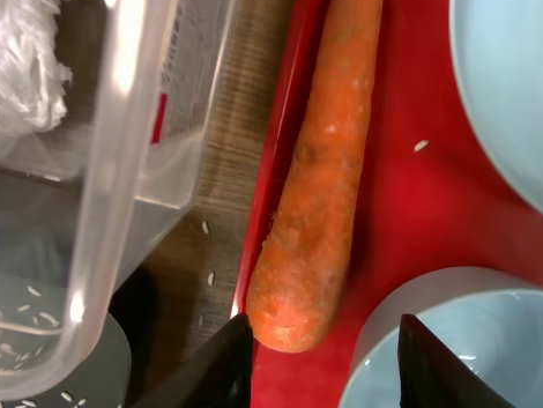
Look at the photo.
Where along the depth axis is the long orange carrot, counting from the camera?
That's 13.4 centimeters.
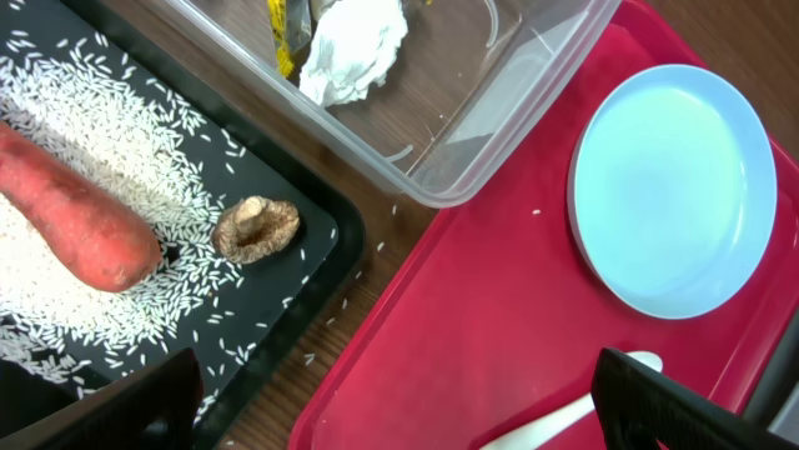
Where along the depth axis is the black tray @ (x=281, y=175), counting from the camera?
That's 24.3 centimeters.
